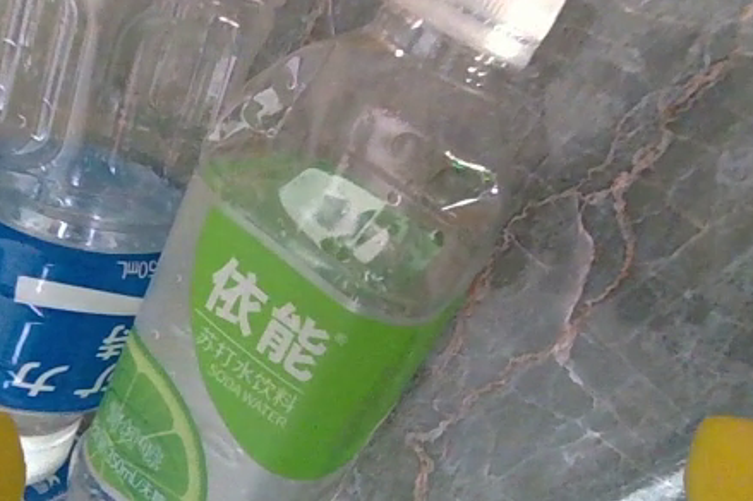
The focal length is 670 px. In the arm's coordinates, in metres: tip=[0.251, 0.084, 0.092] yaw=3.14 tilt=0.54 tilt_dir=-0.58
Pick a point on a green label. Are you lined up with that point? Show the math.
Green label: pixel (302, 374)
Spot straight below the gripper: (500, 290)
Offset right in the picture ≈ -0.021 m
Offset up in the picture ≈ -0.002 m
Picture right, in the arm's axes = (cos(yaw), sin(yaw)) = (cos(3.14), sin(3.14)) = (-1.000, 0.002)
Picture up, in the arm's axes = (-sin(yaw), cos(yaw)) = (-0.002, -1.000)
Move = offset right * picture right + offset up * picture up = -0.021 * (-1.000, 0.002) + (-0.002) * (-0.002, -1.000) = (0.021, 0.002) m
Goal = tip + move = (0.251, 0.084) + (0.021, 0.002) = (0.272, 0.086) m
Distance to move = sqrt(0.021^2 + 0.002^2) = 0.021 m
Lined up (within 0.02 m)? 0.021 >= 0.02, so no
